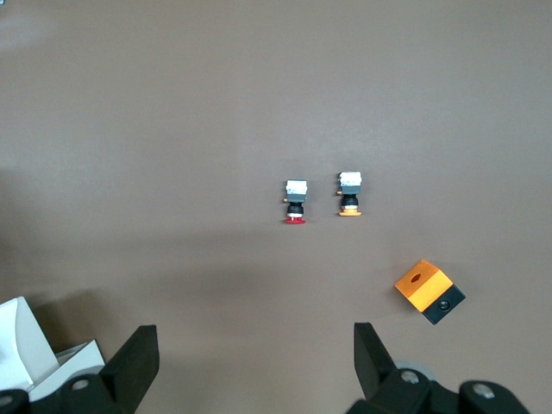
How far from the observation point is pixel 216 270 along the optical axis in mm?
628

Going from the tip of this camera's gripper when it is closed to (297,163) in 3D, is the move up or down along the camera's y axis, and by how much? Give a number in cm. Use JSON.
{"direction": "up", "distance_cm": 14.1}

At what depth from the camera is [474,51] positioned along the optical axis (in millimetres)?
573

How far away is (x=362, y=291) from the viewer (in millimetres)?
621

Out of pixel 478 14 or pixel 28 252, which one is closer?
pixel 478 14

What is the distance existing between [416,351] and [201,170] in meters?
0.527

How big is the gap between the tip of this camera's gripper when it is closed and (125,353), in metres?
0.062

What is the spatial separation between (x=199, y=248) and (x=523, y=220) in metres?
0.592

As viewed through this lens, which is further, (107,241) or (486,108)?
(107,241)

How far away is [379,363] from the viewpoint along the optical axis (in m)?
0.116

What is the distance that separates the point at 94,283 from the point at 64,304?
76 mm

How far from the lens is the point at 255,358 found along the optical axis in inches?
25.26

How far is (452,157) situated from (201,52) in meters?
0.486

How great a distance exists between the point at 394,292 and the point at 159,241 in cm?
44.9

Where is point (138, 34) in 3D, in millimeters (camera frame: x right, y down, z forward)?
(-251, -313, 594)

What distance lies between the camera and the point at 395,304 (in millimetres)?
620

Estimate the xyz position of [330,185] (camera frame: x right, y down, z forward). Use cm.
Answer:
(9.5, -4.1, 60.5)

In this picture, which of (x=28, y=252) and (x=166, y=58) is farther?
(x=28, y=252)

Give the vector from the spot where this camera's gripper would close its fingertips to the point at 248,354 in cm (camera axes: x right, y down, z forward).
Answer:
(-4.6, 22.1, 47.8)

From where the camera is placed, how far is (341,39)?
0.580 metres

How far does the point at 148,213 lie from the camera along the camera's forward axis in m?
0.624

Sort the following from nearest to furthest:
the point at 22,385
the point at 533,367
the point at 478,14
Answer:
the point at 22,385
the point at 478,14
the point at 533,367

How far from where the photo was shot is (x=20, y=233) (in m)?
0.637

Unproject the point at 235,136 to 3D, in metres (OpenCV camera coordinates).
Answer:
(-0.076, -0.130, 0.605)

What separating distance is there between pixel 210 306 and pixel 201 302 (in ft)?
0.065

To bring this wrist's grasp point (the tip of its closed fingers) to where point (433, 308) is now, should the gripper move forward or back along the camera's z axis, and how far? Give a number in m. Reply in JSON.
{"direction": "forward", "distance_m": 0.379}

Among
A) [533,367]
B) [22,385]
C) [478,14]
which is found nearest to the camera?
[22,385]
